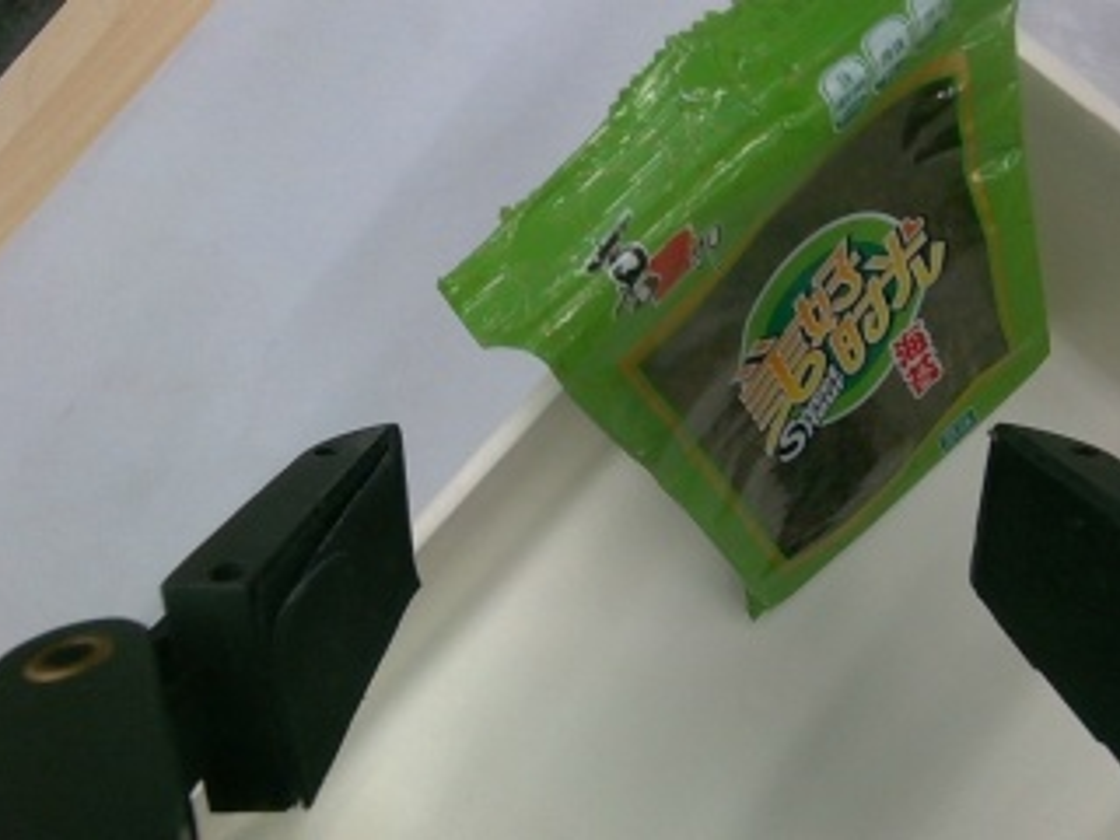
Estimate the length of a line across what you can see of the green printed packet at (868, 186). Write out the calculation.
Actual span ≈ 10.6 cm
Edge pixels: (620, 439), (1013, 40)
Span in the image = √((1013 − 620)² + (439 − 40)²) = 560 px
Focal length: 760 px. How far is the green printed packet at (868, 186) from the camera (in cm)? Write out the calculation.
Distance from the camera = focal length × actual span / span in the image = 760 × 10.6 / 560 = 14.4 cm
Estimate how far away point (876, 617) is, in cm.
22.5
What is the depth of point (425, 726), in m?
0.239
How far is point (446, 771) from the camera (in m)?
0.237
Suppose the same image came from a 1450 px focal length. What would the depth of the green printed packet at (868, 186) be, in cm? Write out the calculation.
Distance from the camera = focal length × actual span / span in the image = 1450 × 10.6 / 560 = 27.4 cm
